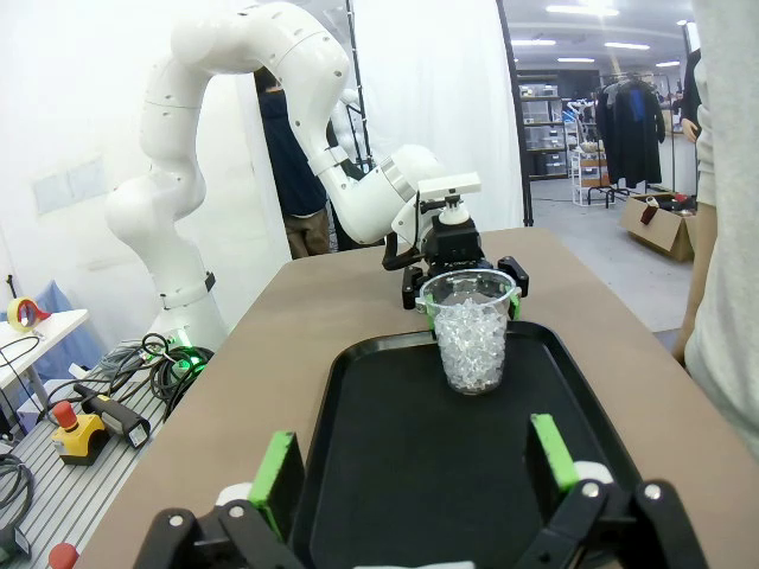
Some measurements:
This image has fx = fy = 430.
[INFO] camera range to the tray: 0.328 m
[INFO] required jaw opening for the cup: 0.073 m
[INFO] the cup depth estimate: 0.385 m
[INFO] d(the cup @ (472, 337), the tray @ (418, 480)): 0.138 m
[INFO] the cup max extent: 0.122 m
